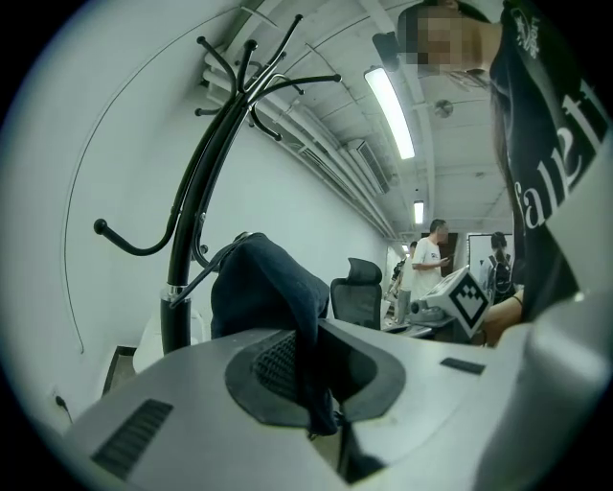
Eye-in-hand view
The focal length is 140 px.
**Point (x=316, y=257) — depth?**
Around 221.5 centimeters.

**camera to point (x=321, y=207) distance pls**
230.6 centimeters, roughly.

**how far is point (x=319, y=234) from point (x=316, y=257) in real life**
Close to 36.7 centimeters.

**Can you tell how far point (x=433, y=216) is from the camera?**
316.4 centimeters from the camera.

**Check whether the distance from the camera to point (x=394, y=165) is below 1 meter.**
no

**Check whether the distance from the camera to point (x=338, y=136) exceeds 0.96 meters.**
yes

